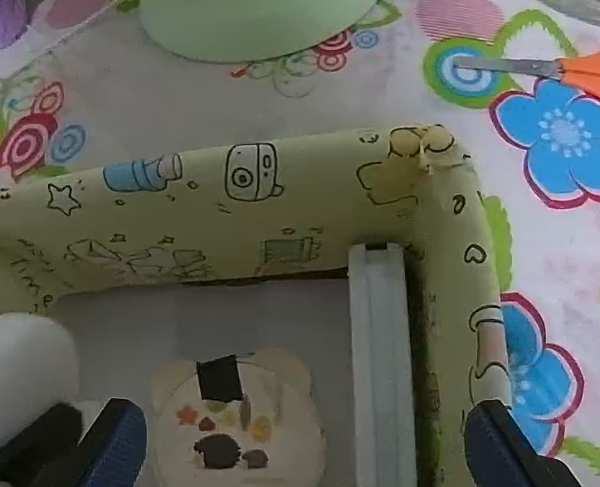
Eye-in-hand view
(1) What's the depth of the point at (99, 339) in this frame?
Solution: I'd estimate 22.9 cm.
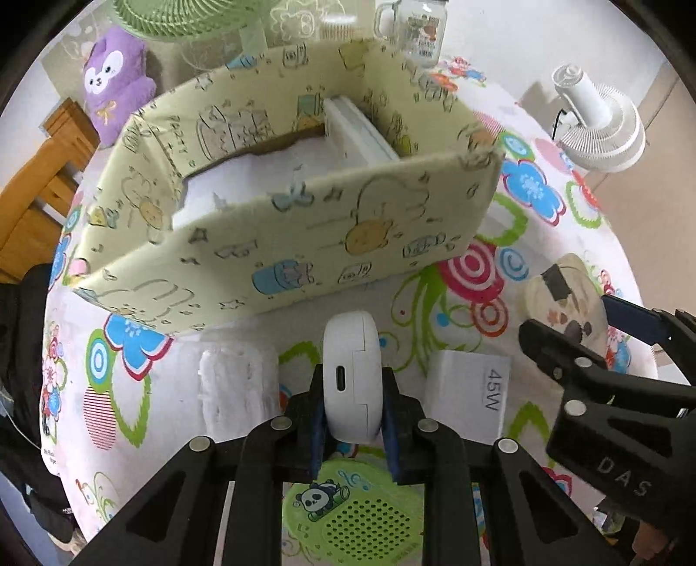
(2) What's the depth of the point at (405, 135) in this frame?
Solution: I'd estimate 14.2 cm.
